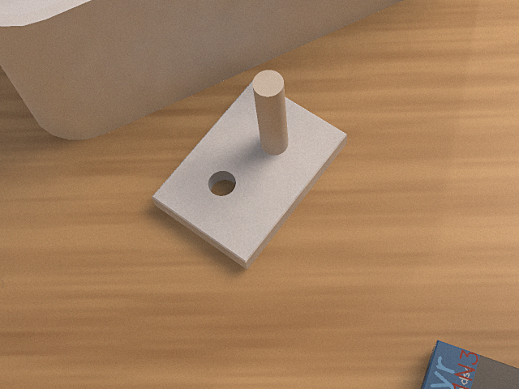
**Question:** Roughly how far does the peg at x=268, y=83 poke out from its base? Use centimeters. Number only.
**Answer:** 4.2

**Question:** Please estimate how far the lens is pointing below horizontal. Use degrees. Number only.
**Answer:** 65

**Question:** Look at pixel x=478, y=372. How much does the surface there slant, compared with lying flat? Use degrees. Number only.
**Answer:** 0

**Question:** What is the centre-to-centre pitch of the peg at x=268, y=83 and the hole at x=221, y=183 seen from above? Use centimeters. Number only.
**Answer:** 2.6

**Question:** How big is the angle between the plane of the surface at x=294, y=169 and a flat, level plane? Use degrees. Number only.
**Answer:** 0

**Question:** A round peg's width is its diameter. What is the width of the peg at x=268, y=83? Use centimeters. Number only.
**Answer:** 1.1

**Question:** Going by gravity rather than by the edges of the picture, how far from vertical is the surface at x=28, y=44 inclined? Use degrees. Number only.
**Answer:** 0

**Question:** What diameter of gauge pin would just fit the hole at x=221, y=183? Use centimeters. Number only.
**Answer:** 1.1

